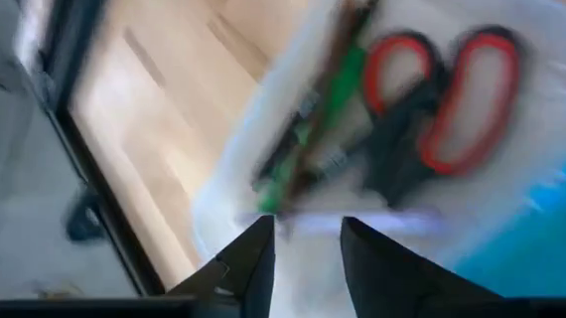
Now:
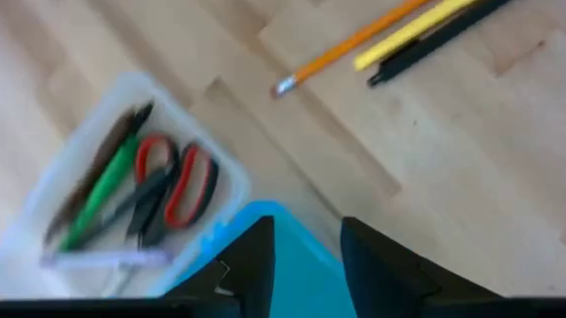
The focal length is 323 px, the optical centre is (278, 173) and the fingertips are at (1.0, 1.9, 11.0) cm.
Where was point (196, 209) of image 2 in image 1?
[477, 143]
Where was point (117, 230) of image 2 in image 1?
[350, 177]
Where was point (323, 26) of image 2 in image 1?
out of view
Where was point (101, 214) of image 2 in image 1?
[315, 161]
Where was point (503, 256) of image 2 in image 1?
out of view
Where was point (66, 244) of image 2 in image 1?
[267, 206]
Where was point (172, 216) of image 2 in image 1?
[430, 159]
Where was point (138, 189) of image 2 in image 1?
[374, 121]
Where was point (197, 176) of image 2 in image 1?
[476, 88]
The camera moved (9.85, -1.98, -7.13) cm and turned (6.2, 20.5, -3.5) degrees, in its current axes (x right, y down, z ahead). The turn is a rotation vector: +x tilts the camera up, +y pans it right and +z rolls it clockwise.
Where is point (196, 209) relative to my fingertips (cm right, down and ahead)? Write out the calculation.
Same point in image 1: (477, 143)
Lens distortion: small
Corrected for the turn = (477, 143) rotated by (-6.2, -20.5, 3.5) degrees = (342, 187)
Shift in x = 342 - 196 = 146 px
Pixels from centre = 342 - 278 = 64 px
Depth = (focal length · move right - pixels from centre · move ahead) / shift = (323 · 9.85 - 64 · (-7.13)) / 146 = (3181.55 - (-456.32)) / 146 = 3637.87 / 146 = 24.9 cm
Right of the camera = (x - centre x) · depth / focal length = (196 - 278) · 24.9 / 323 = -6.3 cm
Down from the camera = (y - centre y) · depth / focal length = (209 - 173) · 24.9 / 323 = 2.8 cm
Offset = (right, down, depth) - fingertips = (-6.3, 2.8, 24.9) - (1.0, 1.9, 11.0) = (-7.3, 0.9, 13.9) cm
Would closing now pinch that exact spot? no
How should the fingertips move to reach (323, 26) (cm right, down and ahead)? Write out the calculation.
Same point in image 1: out of view, so can't triangulate
Depth by eye ≈ 23.1 cm
Right of the camera = (x - centre x) · depth / focal length = (323 - 278) · 23.1 / 323 = 3.2 cm
Down from the camera = (y - centre y) · depth / focal length = (26 - 173) · 23.1 / 323 = -10.5 cm
Offset = (right, down, depth) - fingertips = (3.2, -10.5, 23.1) - (1.0, 1.9, 11.0) = (2.2, -12.4, 12.1) cm
Would closing now pinch that exact spot? no
